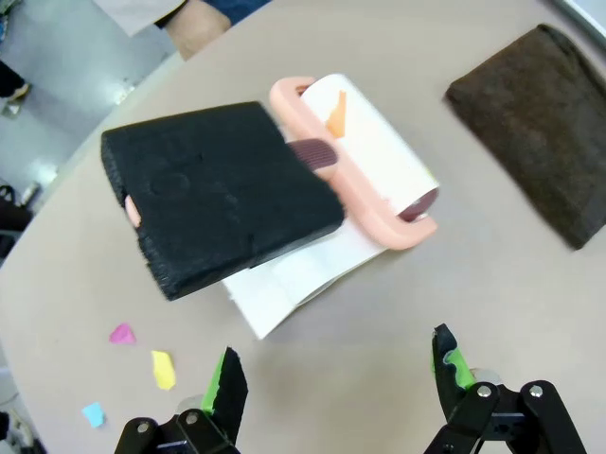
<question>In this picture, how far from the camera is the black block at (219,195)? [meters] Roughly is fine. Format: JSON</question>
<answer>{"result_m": 0.14}</answer>
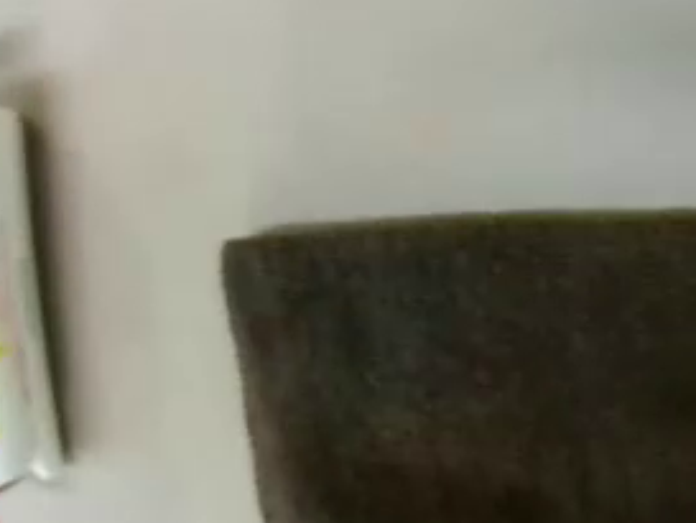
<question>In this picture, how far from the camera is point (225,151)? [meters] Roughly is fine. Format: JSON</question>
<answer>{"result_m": 0.22}</answer>
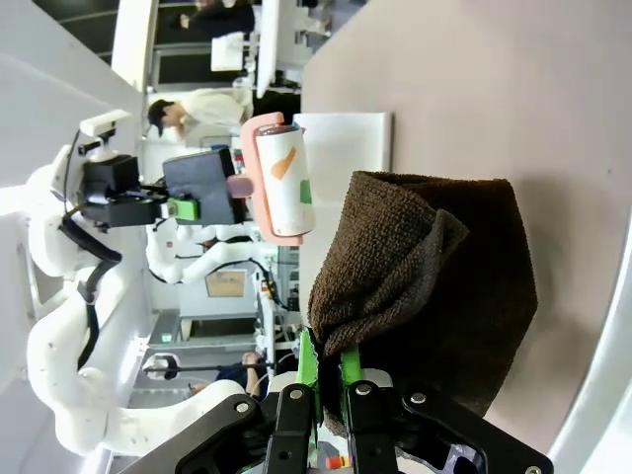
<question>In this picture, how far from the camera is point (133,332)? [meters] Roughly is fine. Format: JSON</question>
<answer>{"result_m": 4.49}</answer>
